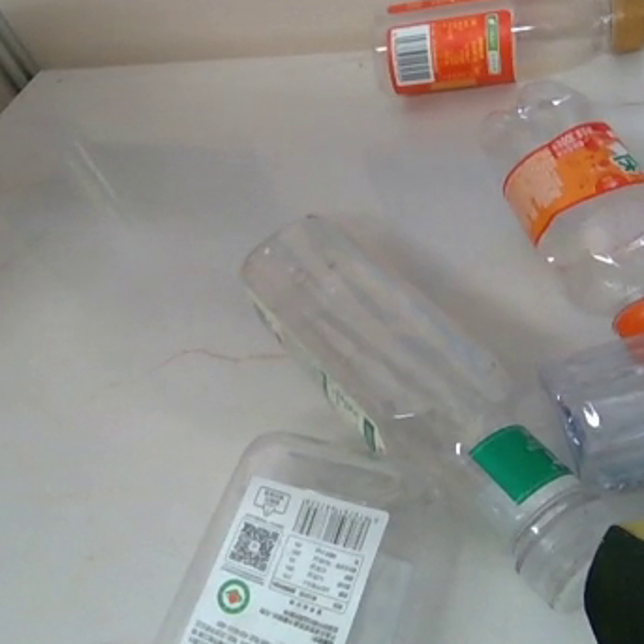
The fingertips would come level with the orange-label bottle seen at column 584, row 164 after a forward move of 26.3 cm.
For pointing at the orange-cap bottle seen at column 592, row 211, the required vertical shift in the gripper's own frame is down.
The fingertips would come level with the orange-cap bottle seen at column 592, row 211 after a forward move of 24.3 cm.
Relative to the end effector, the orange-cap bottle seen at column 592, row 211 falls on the right.
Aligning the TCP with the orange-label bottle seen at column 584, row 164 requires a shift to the right.
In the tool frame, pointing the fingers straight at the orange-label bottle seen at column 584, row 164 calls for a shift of 16.5 cm right and 2.8 cm down.
